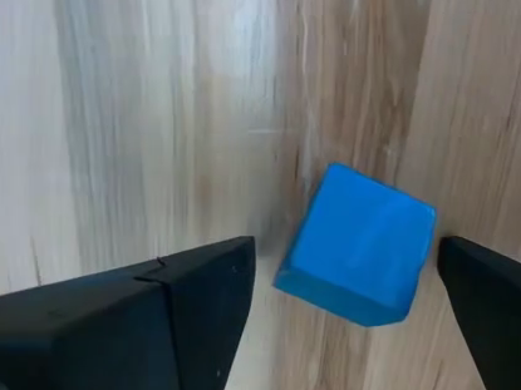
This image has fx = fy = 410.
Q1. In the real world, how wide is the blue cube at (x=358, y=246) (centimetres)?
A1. 2.7 centimetres wide.

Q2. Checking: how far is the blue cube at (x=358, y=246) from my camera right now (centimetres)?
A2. It's 8.7 centimetres away.

